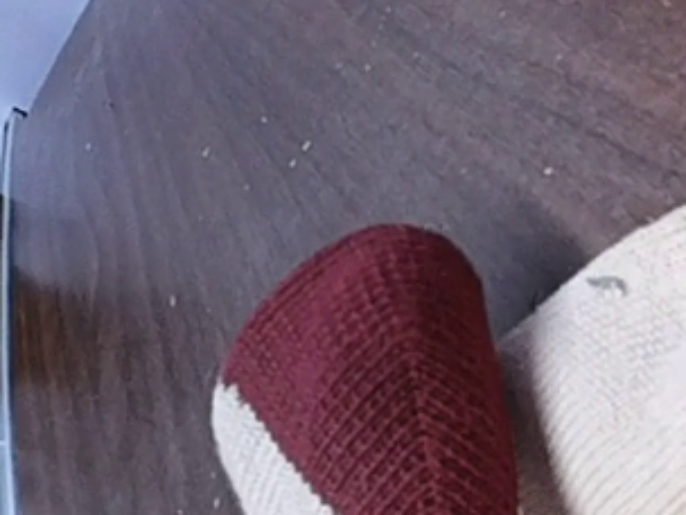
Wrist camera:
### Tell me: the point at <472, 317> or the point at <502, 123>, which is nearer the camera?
The point at <472, 317>.

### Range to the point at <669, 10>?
4.4 inches.

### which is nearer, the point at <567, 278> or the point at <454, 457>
The point at <454, 457>.

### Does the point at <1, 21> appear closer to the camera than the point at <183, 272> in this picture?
No.

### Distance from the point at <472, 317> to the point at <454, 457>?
0.8 inches.

